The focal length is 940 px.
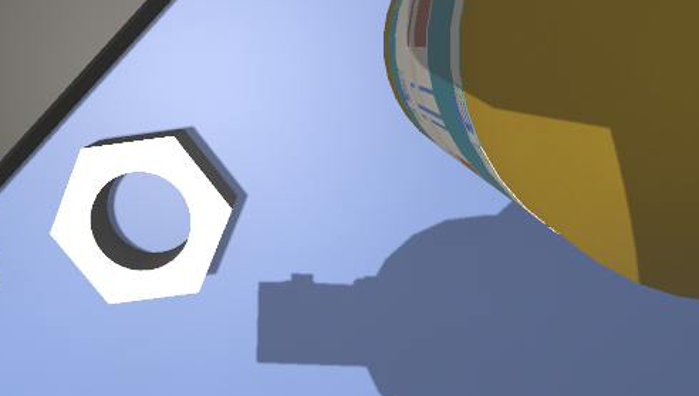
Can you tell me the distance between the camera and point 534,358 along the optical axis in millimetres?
254

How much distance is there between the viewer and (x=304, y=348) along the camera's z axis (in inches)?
9.87

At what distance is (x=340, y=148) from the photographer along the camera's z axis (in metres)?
0.242

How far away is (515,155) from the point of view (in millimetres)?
109

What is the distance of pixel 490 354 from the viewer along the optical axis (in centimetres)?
25.4

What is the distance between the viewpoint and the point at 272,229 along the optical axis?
245mm

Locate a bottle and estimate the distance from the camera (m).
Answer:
(667,74), 0.086 m
